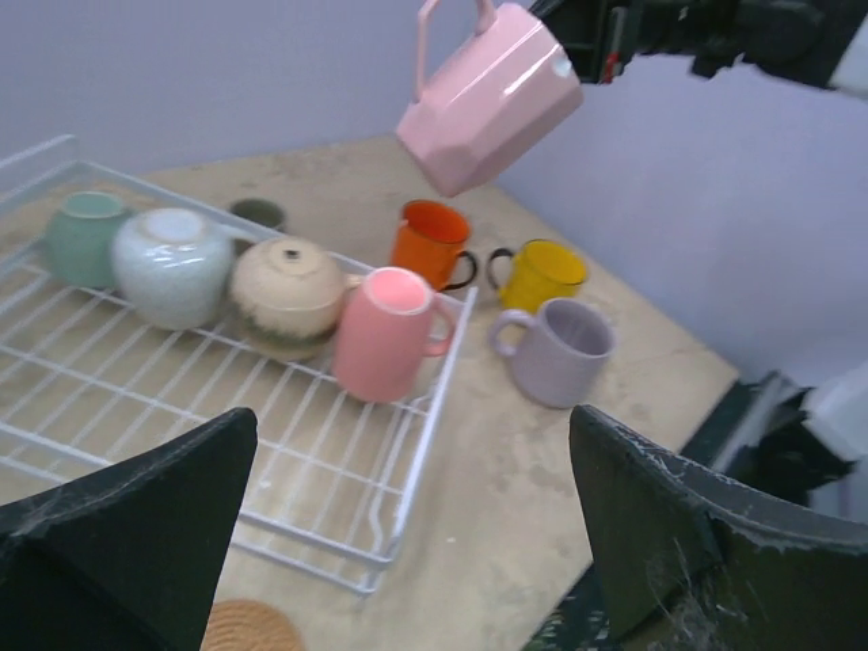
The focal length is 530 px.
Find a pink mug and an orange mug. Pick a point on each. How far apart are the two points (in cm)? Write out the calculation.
Pink mug: at (384, 342), depth: about 42.7 cm
Orange mug: at (417, 240), depth: about 61.6 cm
Difference in the image plane: about 11.5 cm
Depth difference = 61.6 - 42.7 = 18.9 cm
Total distance = sqrt(difference in the image plane^2 + depth difference^2) = sqrt(11.5^2 + 18.9^2) = 22.1 cm
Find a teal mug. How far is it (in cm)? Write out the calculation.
Location: (83, 229)
Edges: (73, 286), (96, 192)
Size in the image = sqrt((96 - 73)^2 + (286 - 192)^2) = 97 px
True size: about 8.6 cm
Depth = focal length * true size / size in the image = 530 * 8.6 / 97 = 47.0 cm
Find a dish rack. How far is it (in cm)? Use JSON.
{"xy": [98, 385], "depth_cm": 45.4}
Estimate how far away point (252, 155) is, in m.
0.784
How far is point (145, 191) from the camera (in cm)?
50.3
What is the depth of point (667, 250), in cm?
81.1
